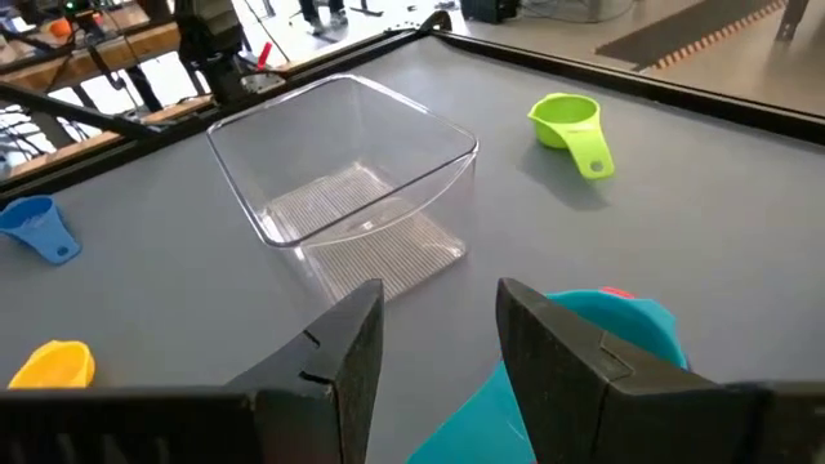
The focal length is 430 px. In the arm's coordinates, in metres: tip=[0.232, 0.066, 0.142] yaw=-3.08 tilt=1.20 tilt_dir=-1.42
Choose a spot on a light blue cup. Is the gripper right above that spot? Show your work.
Light blue cup: at (634, 322)
Going straight down, the gripper lands at: (489, 454)
Error right in the picture ≈ 0.080 m
Error up in the picture ≈ 0.059 m
Picture right, in the arm's axes = (cos(yaw), sin(yaw)) = (cos(-3.08), sin(-3.08)) = (-0.998, -0.062)
Picture up, in the arm's axes = (-sin(yaw), cos(yaw)) = (0.062, -0.998)
Move = error right × picture right + error up × picture up = 0.080 × (-0.998, -0.062) + 0.059 × (0.062, -0.998) = (-0.076, -0.064) m
New position = tip + move = (0.232, 0.066) + (-0.076, -0.064) = (0.156, 0.002) m
Length of the move = √((-0.076)² + (-0.064)²) = 0.099 m
Lined up (within 0.02 m)? 0.099 ≥ 0.02, so no
